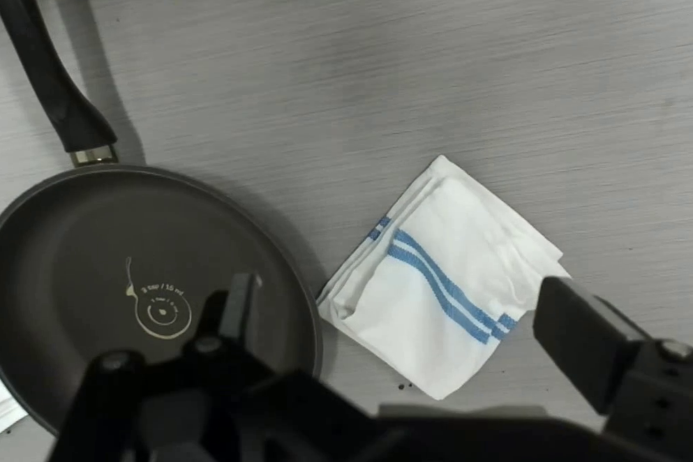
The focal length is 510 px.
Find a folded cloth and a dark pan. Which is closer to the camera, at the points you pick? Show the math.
Folded cloth: at (444, 276), depth: about 43.4 cm
Dark pan: at (102, 242), depth: about 48.4 cm
Compare the depths: 43.4 < 48.4
Closer: folded cloth
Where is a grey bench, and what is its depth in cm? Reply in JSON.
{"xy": [550, 88], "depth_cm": 39.0}
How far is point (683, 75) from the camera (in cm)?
37.5
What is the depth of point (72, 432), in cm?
9.0
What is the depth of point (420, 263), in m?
0.434
